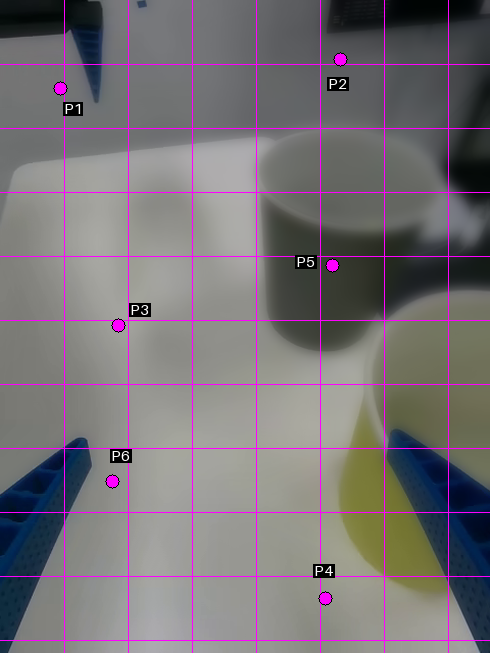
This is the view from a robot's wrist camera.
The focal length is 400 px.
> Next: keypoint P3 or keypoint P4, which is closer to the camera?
keypoint P4
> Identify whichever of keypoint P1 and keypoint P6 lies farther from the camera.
keypoint P1
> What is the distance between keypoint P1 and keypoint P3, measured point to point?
around 136.5 cm
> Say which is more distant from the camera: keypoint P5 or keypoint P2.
keypoint P2
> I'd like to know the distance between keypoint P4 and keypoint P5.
around 32.7 cm
